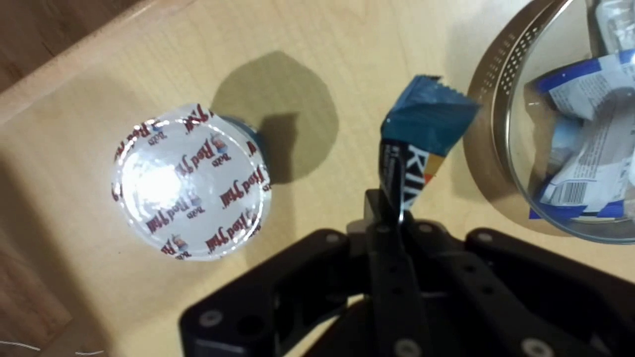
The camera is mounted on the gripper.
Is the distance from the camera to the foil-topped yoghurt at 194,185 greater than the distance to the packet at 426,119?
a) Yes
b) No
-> a
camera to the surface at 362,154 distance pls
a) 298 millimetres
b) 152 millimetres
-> a
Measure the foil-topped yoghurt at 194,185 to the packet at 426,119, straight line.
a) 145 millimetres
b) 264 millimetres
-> a
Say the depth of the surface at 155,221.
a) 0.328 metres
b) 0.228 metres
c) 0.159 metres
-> b
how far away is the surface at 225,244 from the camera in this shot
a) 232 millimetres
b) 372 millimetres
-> a
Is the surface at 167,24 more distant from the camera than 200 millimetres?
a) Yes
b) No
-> a
